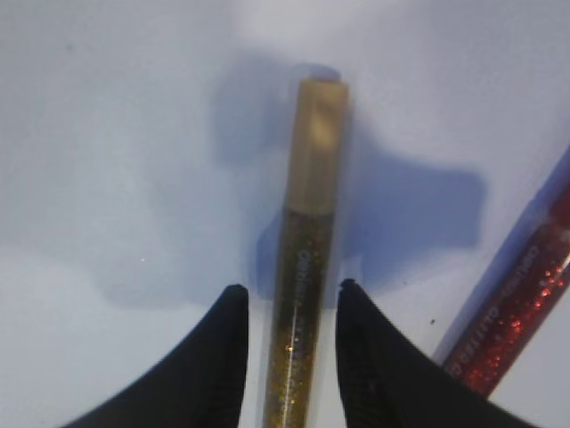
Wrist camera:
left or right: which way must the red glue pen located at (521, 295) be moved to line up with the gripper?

left

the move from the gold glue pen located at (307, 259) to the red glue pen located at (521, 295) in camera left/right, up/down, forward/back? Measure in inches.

right: 2.3; down: 0.4; forward: 0.1

